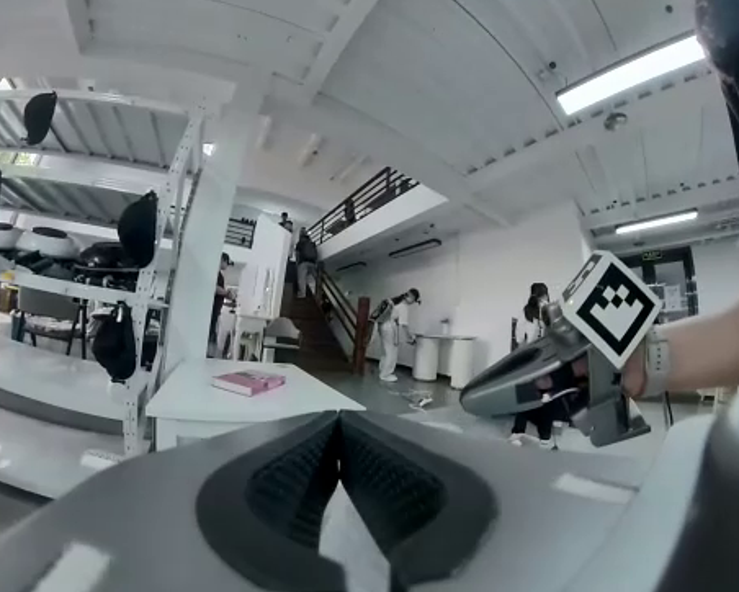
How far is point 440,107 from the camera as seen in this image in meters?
1.859

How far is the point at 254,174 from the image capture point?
6311 mm

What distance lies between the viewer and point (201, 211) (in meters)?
1.186

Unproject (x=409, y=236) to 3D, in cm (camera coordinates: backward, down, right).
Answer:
(-481.8, -117.7, 80.3)

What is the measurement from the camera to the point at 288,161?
683.2cm

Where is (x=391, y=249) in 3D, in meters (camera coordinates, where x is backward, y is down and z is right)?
(-5.365, -1.020, 0.491)

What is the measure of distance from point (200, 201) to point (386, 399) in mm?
2592

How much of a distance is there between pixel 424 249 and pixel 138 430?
4638mm

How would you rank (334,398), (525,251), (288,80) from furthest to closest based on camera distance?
(525,251), (288,80), (334,398)

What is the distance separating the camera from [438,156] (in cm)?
252.4

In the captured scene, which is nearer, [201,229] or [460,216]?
[201,229]

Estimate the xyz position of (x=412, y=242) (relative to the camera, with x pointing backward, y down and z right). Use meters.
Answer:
(-4.994, -1.084, 0.895)

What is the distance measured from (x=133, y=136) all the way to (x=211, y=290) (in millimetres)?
978

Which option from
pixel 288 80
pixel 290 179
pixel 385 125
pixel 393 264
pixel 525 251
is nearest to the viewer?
pixel 288 80

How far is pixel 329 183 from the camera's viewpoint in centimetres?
748.2

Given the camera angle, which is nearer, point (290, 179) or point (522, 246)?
point (522, 246)

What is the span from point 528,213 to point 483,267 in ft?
3.621

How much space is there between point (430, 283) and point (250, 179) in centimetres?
578.9

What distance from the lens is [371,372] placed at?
419.4cm

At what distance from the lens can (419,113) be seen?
195.2 cm

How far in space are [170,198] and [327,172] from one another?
25.233 feet

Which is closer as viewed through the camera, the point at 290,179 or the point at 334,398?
the point at 334,398

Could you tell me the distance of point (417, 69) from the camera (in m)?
1.497
